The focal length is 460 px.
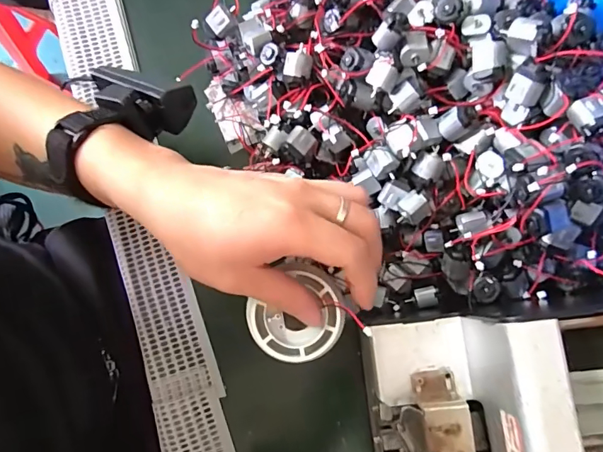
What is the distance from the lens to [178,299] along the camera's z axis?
360mm

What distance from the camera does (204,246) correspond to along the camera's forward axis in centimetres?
24.1

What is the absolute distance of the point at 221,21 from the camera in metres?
0.342

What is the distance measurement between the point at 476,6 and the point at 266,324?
0.264 meters

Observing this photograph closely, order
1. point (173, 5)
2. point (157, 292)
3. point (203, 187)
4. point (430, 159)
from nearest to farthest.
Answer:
point (203, 187) < point (430, 159) < point (157, 292) < point (173, 5)

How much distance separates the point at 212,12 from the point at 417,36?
0.151 meters

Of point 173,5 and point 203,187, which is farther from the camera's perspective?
point 173,5

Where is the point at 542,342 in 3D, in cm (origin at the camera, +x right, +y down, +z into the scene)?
(11.1, 5.4, 21.6)

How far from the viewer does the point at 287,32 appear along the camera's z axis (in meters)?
0.349

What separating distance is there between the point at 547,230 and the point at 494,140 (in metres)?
0.069

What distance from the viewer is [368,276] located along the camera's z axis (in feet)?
0.826

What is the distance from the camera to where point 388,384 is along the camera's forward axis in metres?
0.280

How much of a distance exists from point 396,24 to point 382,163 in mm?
91

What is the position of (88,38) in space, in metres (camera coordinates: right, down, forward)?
(-0.207, -0.182, 0.432)

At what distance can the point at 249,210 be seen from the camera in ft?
0.772

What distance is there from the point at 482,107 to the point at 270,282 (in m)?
0.195

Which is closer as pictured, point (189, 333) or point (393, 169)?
point (393, 169)

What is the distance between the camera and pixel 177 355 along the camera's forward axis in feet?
1.168

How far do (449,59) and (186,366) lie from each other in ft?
0.988

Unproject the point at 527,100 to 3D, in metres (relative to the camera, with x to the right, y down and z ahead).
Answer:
(0.141, -0.078, 0.291)

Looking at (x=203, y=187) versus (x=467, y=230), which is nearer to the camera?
(x=203, y=187)

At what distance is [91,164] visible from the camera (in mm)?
264

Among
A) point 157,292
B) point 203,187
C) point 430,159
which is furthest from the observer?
point 157,292
